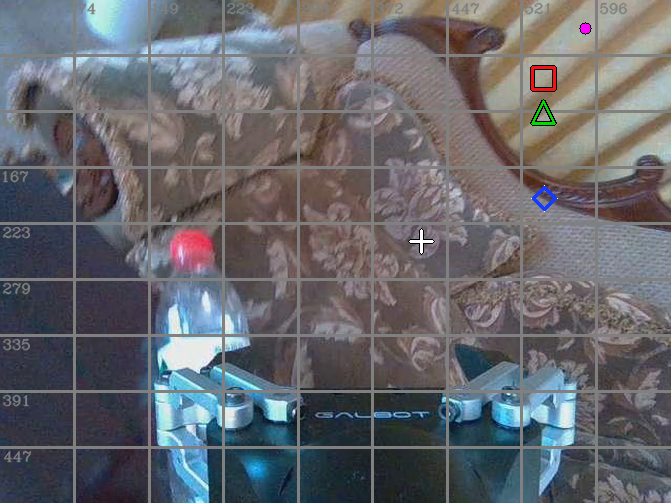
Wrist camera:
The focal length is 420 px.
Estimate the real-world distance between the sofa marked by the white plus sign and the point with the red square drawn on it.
0.91 m

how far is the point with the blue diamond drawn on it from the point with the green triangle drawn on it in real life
0.56 m

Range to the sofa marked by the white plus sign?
1.18 m

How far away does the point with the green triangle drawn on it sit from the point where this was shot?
1.63 m

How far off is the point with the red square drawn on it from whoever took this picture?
1.56 m

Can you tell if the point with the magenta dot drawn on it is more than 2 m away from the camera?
No

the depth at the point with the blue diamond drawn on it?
1.26 m

